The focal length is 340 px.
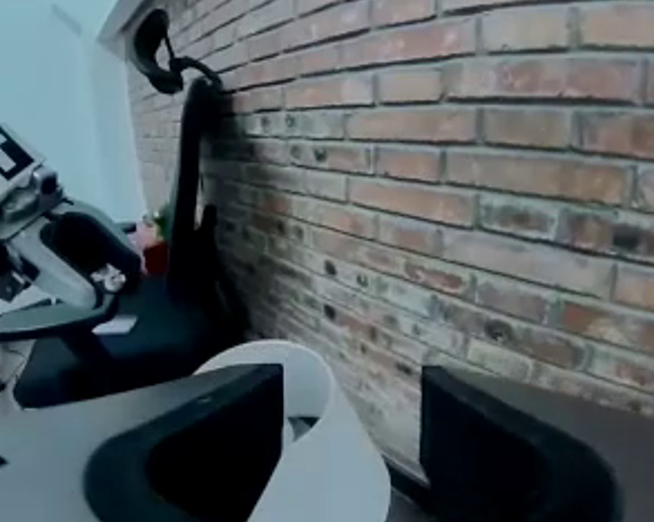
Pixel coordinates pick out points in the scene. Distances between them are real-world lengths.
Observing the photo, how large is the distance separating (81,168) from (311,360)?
6.071 ft

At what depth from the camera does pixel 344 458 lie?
0.959ft

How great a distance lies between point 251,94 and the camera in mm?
727

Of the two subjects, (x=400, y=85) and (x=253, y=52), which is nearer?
(x=400, y=85)

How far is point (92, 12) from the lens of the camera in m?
1.296

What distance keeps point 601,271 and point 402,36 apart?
0.417 metres

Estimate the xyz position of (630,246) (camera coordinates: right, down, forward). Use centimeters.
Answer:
(34.5, -0.4, 30.4)

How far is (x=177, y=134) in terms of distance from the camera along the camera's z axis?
113.9 centimetres

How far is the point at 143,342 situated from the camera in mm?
766

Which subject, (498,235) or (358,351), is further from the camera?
(358,351)

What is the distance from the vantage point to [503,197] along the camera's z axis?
15.86 inches

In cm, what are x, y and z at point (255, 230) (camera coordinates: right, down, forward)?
(-19.2, -7.8, 90.3)

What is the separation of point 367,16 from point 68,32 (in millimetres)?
1811

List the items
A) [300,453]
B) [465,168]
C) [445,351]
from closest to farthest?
[300,453]
[465,168]
[445,351]

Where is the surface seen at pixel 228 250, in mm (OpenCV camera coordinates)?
(-314, -28, 1075)

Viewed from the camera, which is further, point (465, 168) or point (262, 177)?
point (262, 177)

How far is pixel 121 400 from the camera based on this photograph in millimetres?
62

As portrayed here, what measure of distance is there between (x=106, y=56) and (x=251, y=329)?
159.9cm

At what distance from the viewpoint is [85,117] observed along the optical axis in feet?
4.869

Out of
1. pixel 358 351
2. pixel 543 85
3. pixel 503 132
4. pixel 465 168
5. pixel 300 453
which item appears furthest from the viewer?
pixel 358 351

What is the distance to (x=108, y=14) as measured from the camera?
107.0cm

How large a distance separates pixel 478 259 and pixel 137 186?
1863 mm

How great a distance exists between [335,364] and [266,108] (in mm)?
628
